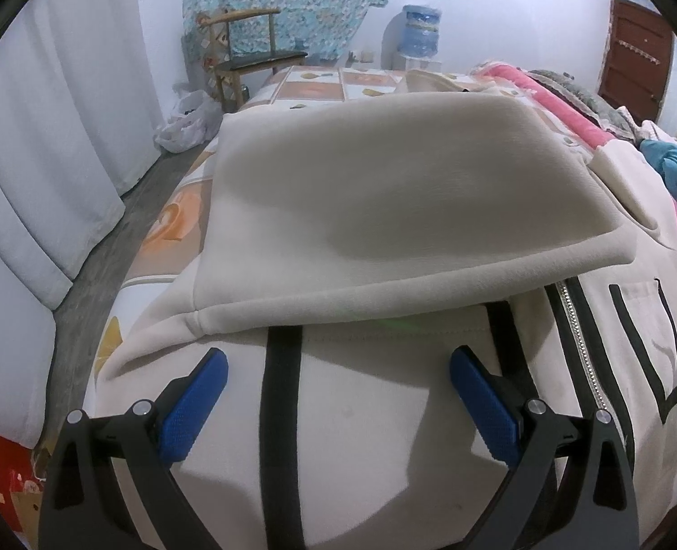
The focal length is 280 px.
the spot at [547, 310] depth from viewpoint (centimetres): 12.6
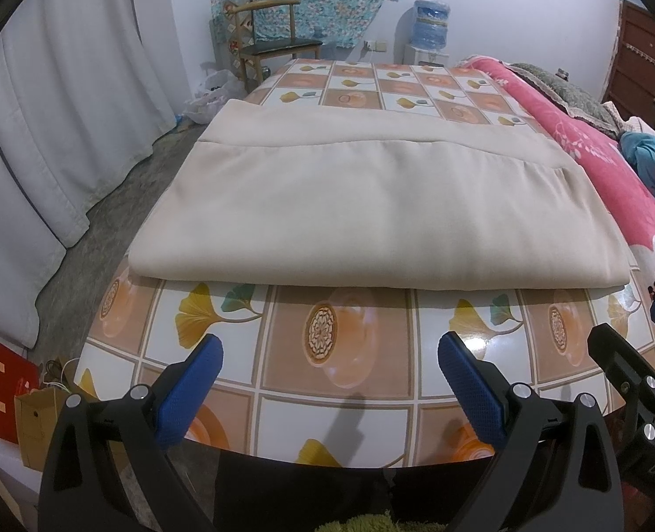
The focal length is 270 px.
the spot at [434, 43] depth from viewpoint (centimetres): 129.0
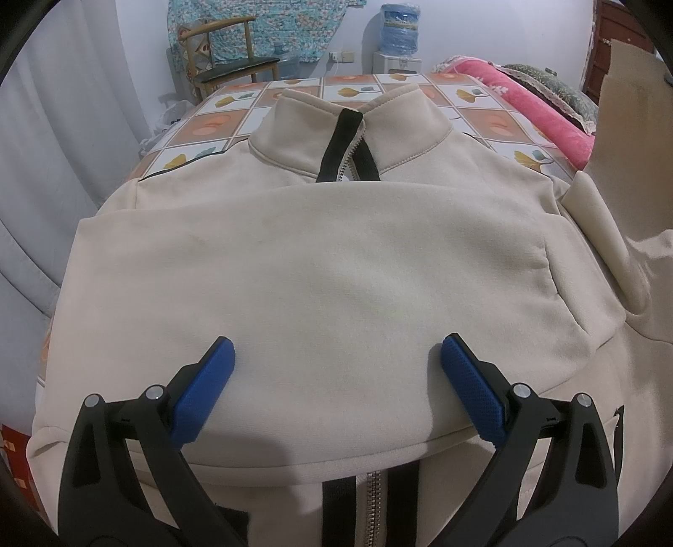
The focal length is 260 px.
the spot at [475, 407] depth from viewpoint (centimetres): 7.2
